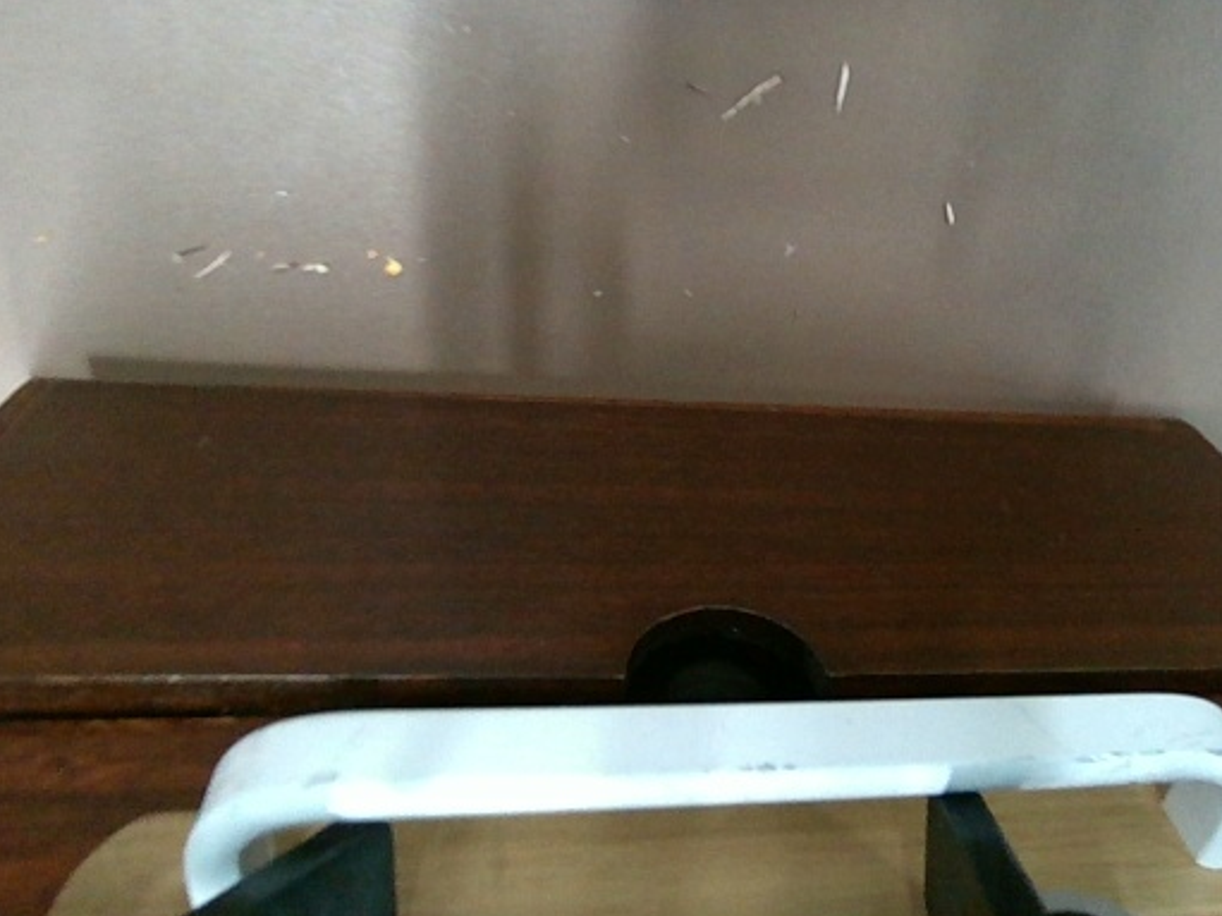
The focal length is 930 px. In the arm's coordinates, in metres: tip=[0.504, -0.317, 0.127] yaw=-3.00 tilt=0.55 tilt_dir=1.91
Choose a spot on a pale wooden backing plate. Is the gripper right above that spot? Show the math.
Pale wooden backing plate: at (682, 883)
Going straight down, the gripper lands at: (622, 401)
Offset right in the picture ~ 0.003 m
Offset up in the picture ~ 0.009 m (measured in the arm's xy plane; from this camera angle, the point appears below the landing spot)
Picture right, in the arm's axes = (cos(yaw), sin(yaw)) = (cos(-3.00), sin(-3.00)) = (-0.990, -0.141)
Picture up, in the arm's axes = (-sin(yaw), cos(yaw)) = (0.141, -0.990)
Move = offset right * picture right + offset up * picture up = 0.003 * (-0.990, -0.141) + 0.009 * (0.141, -0.990) = (-0.002, -0.009) m
New position = tip + move = (0.504, -0.317) + (-0.002, -0.009) = (0.502, -0.326) m
Distance to move = sqrt((-0.002)**2 + (-0.009)**2) = 0.009 m
Lined up (within 0.02 m)? 0.009 < 0.02, so yes
